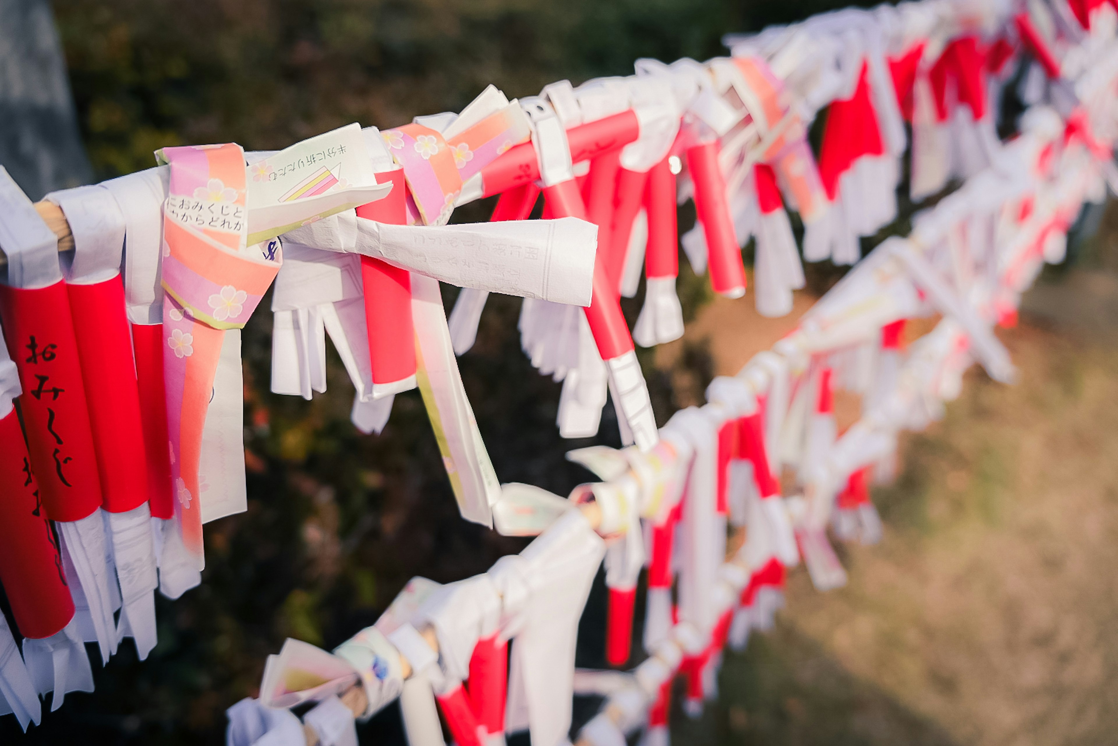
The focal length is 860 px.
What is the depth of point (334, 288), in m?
0.374
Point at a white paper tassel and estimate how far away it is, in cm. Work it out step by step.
Location: (90, 580)
Edge pixels: (79, 520), (103, 663)
Apparent span = √((103 - 79)² + (663 - 520)²) = 145 px
Physical span ≈ 6.0 cm
Depth = focal length · physical span / apparent span = 860 · 6.0 / 145 = 35.6 cm
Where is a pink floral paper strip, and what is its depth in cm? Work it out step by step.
Location: (202, 301)
Edge pixels: (196, 563), (216, 146)
Apparent span = √((216 - 196)² + (563 - 146)²) = 417 px
Physical span ≈ 15.3 cm
Depth = focal length · physical span / apparent span = 860 · 15.3 / 417 = 31.6 cm
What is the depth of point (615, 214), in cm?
46.4
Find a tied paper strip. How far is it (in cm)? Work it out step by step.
Location: (112, 398)
Edge pixels: (85, 187), (146, 657)
Apparent span = √((146 - 85)² + (657 - 187)²) = 474 px
Physical span ≈ 18.2 cm
Depth = focal length · physical span / apparent span = 860 · 18.2 / 474 = 33.0 cm
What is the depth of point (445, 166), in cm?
36.0
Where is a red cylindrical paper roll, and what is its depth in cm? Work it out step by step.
Location: (111, 391)
Edge pixels: (95, 284), (126, 510)
Apparent span = √((126 - 95)² + (510 - 284)²) = 228 px
Physical span ≈ 8.8 cm
Depth = focal length · physical span / apparent span = 860 · 8.8 / 228 = 33.2 cm
